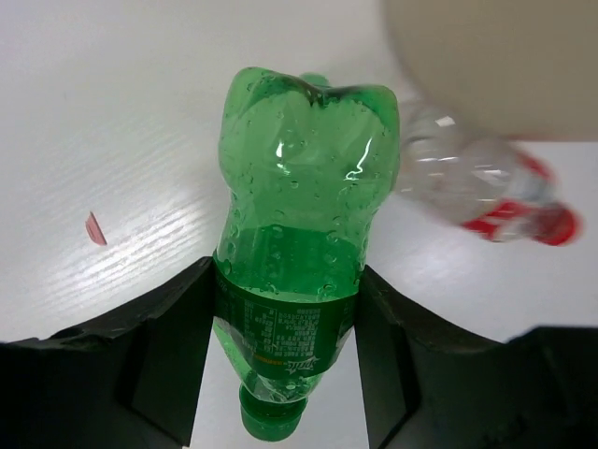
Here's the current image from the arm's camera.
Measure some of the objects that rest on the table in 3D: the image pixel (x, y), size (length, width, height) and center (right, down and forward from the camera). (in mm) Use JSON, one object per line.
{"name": "clear plastic bottle", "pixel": [487, 186], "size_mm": [155, 53, 58], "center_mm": [121, -20, 241]}

